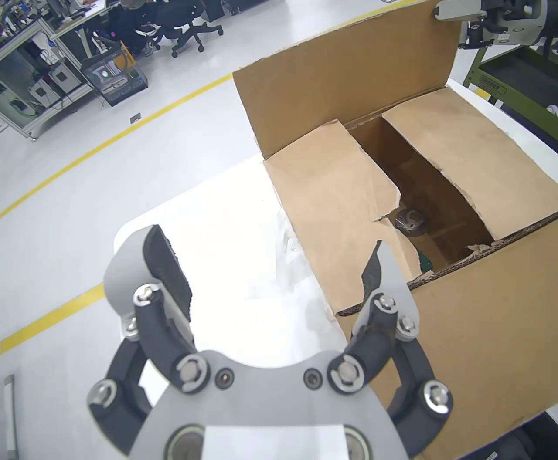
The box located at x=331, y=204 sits 25 cm from the camera.
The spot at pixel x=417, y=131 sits 28 cm from the camera.
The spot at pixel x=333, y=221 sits 24 cm from the camera.
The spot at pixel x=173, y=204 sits 54 cm from the camera.
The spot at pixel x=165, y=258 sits 10 cm from the camera.
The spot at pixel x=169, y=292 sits 9 cm from the camera.
